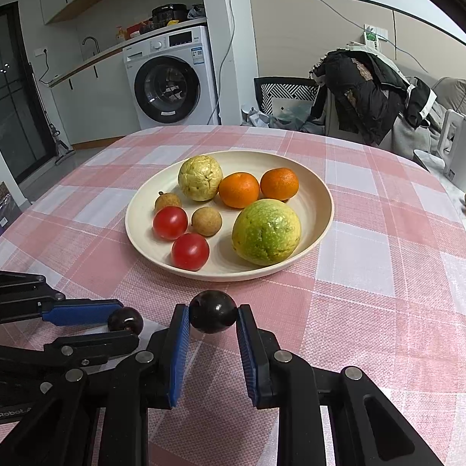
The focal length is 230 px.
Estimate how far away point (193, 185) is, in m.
0.20
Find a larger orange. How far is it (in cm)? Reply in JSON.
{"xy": [238, 190], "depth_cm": 19.6}
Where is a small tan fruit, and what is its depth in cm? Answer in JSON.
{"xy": [206, 221], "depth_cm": 17.9}
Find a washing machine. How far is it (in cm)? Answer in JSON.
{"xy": [170, 69], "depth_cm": 101.9}
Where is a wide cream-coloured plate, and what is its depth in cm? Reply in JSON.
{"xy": [312, 204], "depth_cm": 19.9}
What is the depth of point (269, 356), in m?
0.07
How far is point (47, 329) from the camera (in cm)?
14.5
